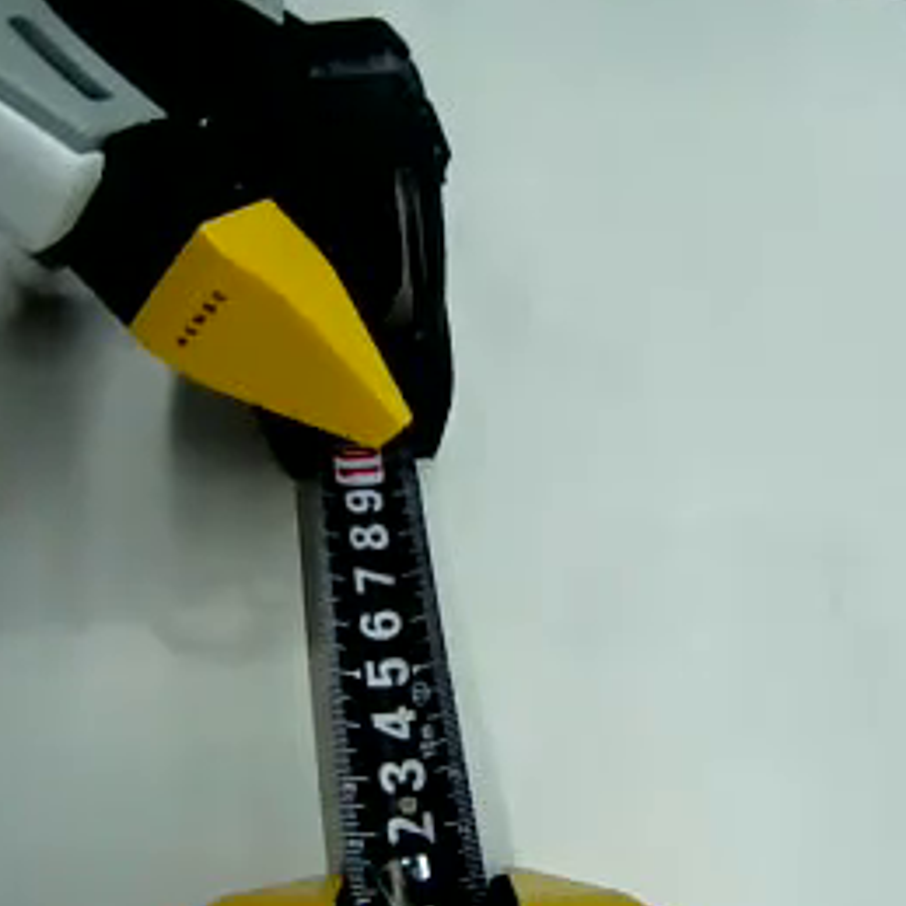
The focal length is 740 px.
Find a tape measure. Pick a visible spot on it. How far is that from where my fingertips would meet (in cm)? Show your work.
Where the fingertips would meet: at (425, 868), depth ≈ 12.5 cm
Tape measure: at (393, 764), depth ≈ 12.4 cm
Ahead = object depth - fingertip depth = 12.4 - 12.5 = -0.1 cm
Right of the fingertips ≈ -0.6 cm
Down from the fingertips ≈ -2.1 cm
Straight-line distance = √(ahead² + right² + down²) = √((-0.1)² + (-0.6)² + (-2.1)²) = 2.2 cm
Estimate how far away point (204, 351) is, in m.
0.120
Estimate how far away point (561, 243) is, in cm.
21.1
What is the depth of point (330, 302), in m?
0.122
